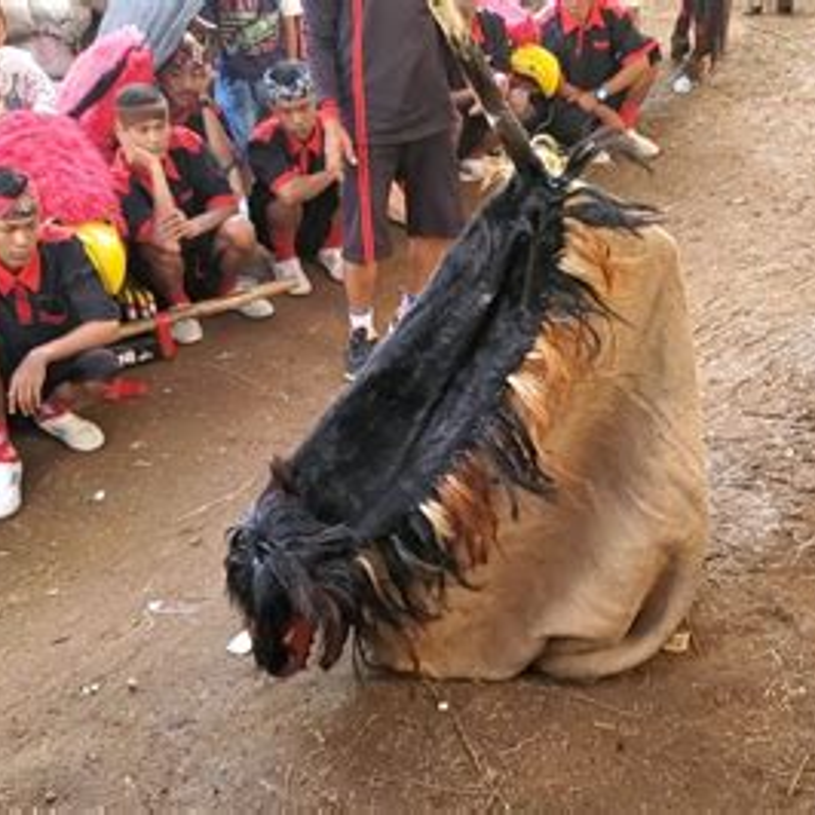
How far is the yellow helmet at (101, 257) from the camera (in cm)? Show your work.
Edges: (82, 223), (120, 293)
Actual size ≈ 24.8 cm
Size in pixels = √((120 − 82)² + (293 − 223)²) = 80 px
Focal length ≈ 1380 px
Distance = focal length × actual size / size in pixels = 1380 × 24.8 / 80 = 427.8 cm
